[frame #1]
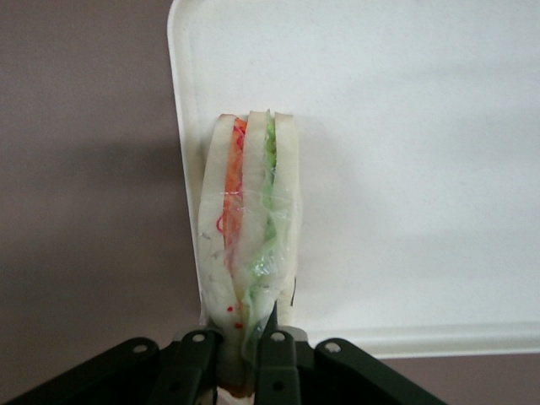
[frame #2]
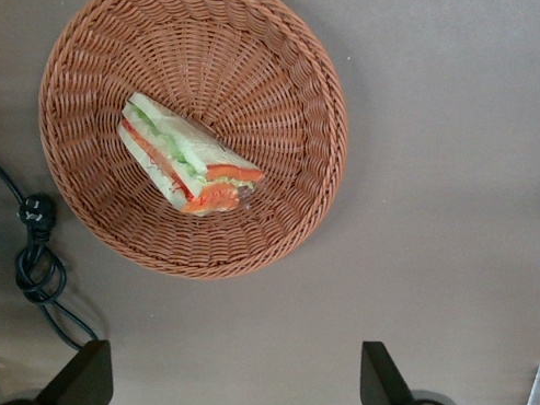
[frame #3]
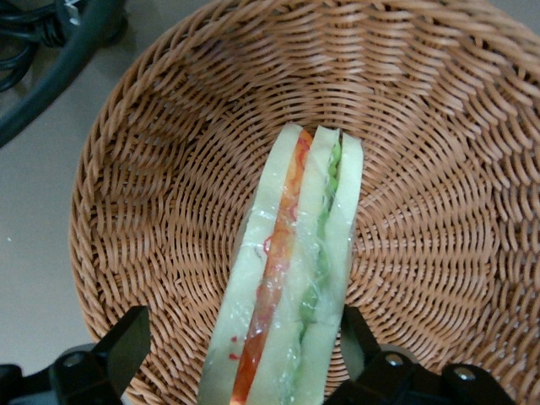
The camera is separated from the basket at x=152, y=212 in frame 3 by 22.1 centimetres.
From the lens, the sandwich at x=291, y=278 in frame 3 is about 13.6 centimetres away.
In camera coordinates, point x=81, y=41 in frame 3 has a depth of 20.9 centimetres.
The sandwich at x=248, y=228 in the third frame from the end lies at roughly 12.9 centimetres from the camera.
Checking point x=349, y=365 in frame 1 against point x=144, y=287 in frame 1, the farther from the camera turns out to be point x=144, y=287 in frame 1.
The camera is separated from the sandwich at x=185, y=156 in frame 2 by 35.8 centimetres.
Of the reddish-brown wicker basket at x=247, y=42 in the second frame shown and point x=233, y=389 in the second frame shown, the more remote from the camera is point x=233, y=389 in the second frame shown.
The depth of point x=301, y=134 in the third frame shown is 18.4 centimetres.
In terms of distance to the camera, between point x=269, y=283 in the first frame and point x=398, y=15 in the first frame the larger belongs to point x=398, y=15 in the first frame.
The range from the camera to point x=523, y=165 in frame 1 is 22.1 centimetres.
